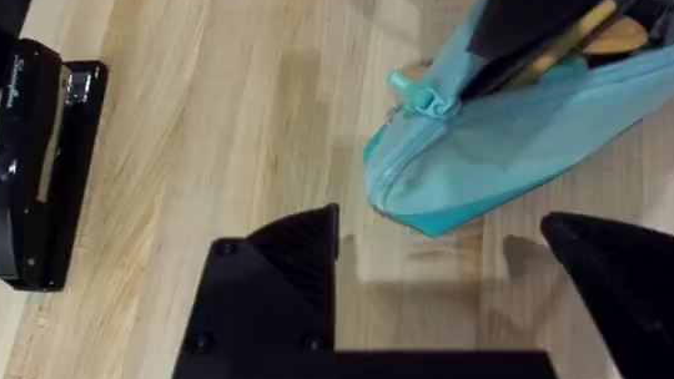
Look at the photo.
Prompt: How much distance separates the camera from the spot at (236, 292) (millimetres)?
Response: 131 mm

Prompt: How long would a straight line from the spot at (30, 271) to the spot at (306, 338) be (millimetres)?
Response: 286 mm

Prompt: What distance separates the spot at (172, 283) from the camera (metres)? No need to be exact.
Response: 0.32 m

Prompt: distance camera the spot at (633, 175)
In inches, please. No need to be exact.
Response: 11 in

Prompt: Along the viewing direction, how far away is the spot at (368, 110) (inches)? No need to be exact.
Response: 13 in

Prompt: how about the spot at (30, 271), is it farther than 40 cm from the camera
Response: no

